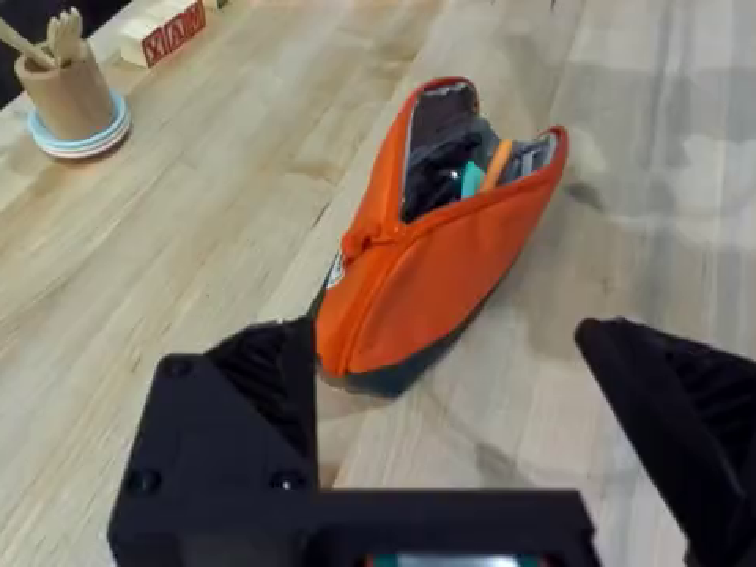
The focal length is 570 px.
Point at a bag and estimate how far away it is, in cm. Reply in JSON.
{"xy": [433, 268], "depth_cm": 32.1}
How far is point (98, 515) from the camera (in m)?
0.32
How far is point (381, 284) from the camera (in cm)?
30.7
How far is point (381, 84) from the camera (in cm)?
53.7
